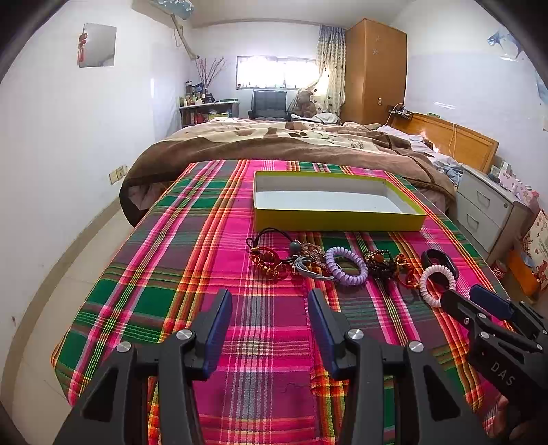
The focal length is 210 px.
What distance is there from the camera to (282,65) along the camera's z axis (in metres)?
2.258

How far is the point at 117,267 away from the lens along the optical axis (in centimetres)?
20.5

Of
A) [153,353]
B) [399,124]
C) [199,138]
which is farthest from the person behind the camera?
[399,124]

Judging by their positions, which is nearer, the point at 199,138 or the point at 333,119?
the point at 199,138

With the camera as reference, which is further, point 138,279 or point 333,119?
point 333,119

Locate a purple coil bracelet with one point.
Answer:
(346, 266)

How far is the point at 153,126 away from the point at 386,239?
233.2cm

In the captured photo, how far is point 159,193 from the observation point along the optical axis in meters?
0.876

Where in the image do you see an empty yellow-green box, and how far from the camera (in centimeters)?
(337, 221), 27.2 centimeters

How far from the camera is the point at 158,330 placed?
151mm

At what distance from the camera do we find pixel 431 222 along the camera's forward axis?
0.320 meters

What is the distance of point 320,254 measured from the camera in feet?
0.756

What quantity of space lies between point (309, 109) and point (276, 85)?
63.1 cm

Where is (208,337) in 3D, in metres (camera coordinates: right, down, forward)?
(-0.025, 0.039, 0.075)

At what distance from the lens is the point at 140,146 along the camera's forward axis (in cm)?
157.3

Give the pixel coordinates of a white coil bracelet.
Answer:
[437,281]

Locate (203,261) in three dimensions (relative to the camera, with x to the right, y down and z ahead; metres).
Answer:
(-0.077, 0.025, 0.228)

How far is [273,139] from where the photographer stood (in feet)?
3.068

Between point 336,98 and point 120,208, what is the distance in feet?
9.620

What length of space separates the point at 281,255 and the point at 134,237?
20.7 cm
